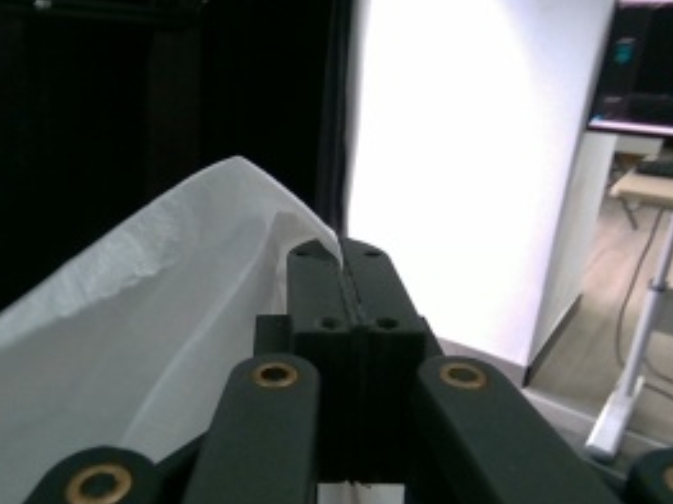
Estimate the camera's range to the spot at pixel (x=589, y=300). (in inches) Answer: 100.1 in
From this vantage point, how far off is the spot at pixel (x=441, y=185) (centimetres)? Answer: 180.2 cm
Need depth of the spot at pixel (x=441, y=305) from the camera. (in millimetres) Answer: 1915 mm
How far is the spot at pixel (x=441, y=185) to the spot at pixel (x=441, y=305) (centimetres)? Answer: 40.8 cm
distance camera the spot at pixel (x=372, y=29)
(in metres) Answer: 1.763 m
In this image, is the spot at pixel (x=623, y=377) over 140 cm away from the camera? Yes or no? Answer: Yes
